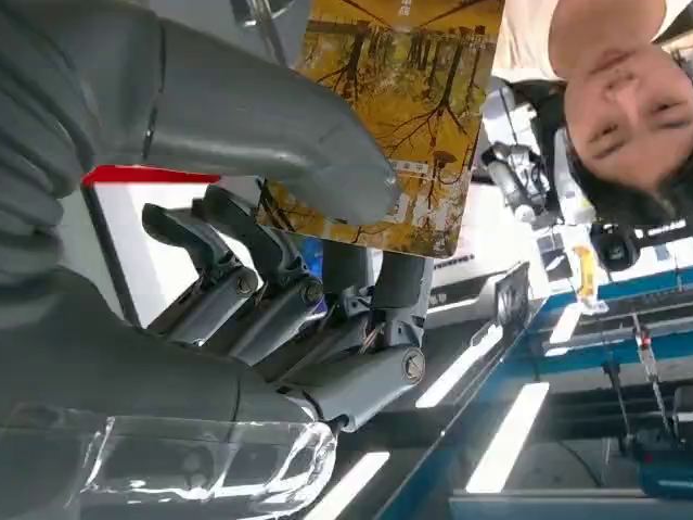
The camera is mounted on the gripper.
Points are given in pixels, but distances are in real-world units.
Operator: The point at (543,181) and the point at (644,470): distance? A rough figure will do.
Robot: 1.2 m
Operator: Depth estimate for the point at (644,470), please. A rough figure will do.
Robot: 1.7 m
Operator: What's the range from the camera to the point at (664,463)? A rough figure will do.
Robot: 1.6 m
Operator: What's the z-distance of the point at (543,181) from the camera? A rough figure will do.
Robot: 1.9 m
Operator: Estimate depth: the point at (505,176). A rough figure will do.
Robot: 2.0 m
